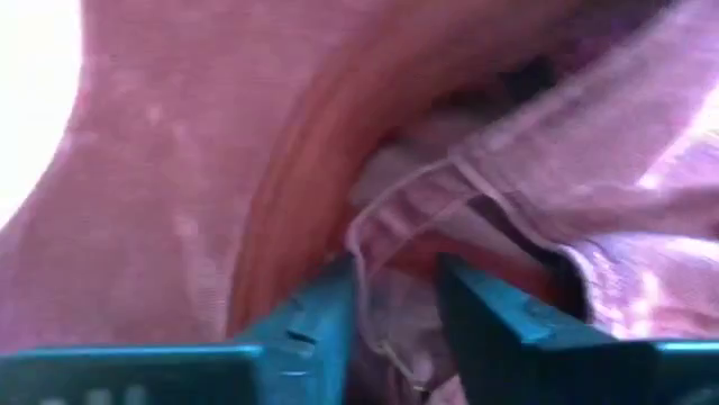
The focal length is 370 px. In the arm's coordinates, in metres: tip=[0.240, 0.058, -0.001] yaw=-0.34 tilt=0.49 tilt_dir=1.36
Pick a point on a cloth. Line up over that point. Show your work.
Cloth: pixel (389, 225)
Where the gripper would land: (401, 265)
Error right in the image: about -0.004 m
Error up in the image: about 0.011 m
Image right, in the arm's axes = (cos(yaw), sin(yaw)) = (cos(-0.34), sin(-0.34)) = (0.943, -0.333)
Image up, in the arm's axes = (-sin(yaw), cos(yaw)) = (0.333, 0.943)
Move = error right * image right + error up * image up = -0.004 * (0.943, -0.333) + 0.011 * (0.333, 0.943) = (0.000, 0.012) m
New position = tip + move = (0.240, 0.058) + (0.000, 0.012) = (0.240, 0.070) m
Distance to move = sqrt(0.000^2 + 0.012^2) = 0.012 m
Lined up already (within 0.02 m)? 0.012 < 0.02, so yes
